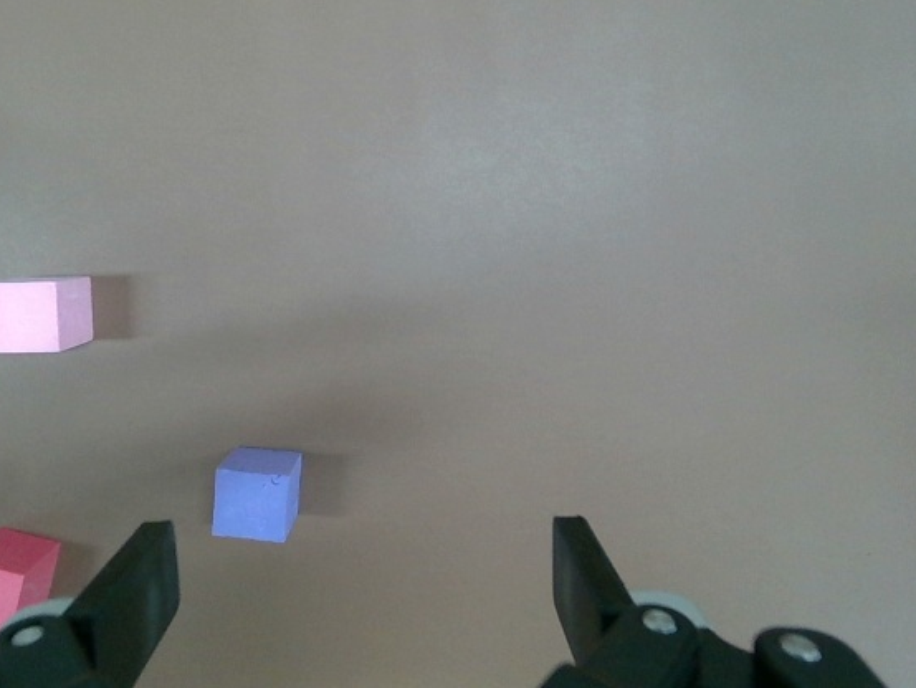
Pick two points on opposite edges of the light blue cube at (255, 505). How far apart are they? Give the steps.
Real span ~ 7.6 cm
Opposite edges: (253, 538), (260, 449)
Span in the image = sqrt((260 - 253)**2 + (538 - 449)**2) = 89 px
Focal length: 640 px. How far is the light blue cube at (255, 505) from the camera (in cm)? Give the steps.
Depth = focal length * real span / span in the image = 640 * 7.6 / 89 = 54.7 cm
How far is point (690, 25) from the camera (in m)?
0.554
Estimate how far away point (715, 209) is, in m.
0.567
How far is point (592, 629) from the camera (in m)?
0.118
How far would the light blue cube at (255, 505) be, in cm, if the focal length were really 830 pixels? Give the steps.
Depth = focal length * real span / span in the image = 830 * 7.6 / 89 = 70.9 cm
